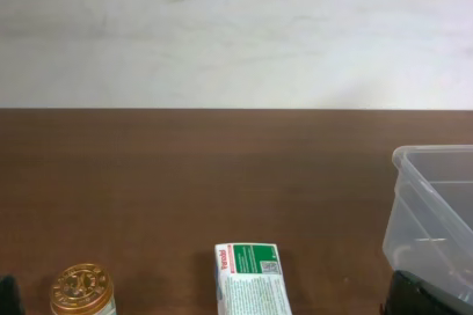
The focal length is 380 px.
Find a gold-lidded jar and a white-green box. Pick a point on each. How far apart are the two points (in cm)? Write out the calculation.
Gold-lidded jar: pixel (85, 309), depth ~ 23.5 cm
White-green box: pixel (255, 310), depth ~ 25.2 cm
Difference across the image ~ 10.9 cm
Depth difference = 25.2 - 23.5 = 1.7 cm
Total distance = sqrt(difference across the image**2 + depth difference**2) = sqrt(10.9**2 + 1.7**2) = 11.0 cm
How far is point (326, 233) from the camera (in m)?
0.366
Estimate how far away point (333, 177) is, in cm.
45.1
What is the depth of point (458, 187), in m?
0.323
